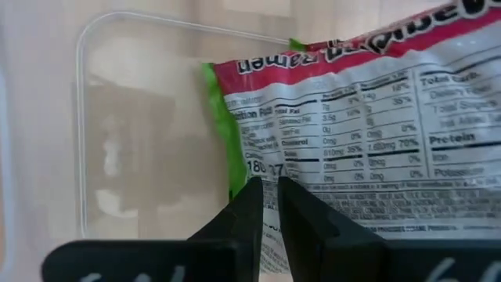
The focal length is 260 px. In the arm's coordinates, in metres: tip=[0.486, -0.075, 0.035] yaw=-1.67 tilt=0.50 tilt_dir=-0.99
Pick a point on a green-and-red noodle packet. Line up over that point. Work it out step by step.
Green-and-red noodle packet: at (351, 141)
Where the gripper would land: (241, 173)
Gap right in the picture ≈ 0.020 m
Gap up in the picture ≈ 0.020 m
Picture right, in the arm's axes = (cos(yaw), sin(yaw)) = (cos(-1.67), sin(-1.67)) = (-0.099, -0.995)
Picture up, in the arm's axes = (-sin(yaw), cos(yaw)) = (0.995, -0.099)
Move = gap right * picture right + gap up * picture up = 0.020 * (-0.099, -0.995) + 0.020 * (0.995, -0.099) = (0.018, -0.022) m
Target = tip + move = (0.486, -0.075) + (0.018, -0.022) = (0.504, -0.097) m
Length of the move = sqrt(0.018^2 + (-0.022)^2) = 0.028 m
Lined up to begin with (within 0.02 m)? 0.028 >= 0.02, so no
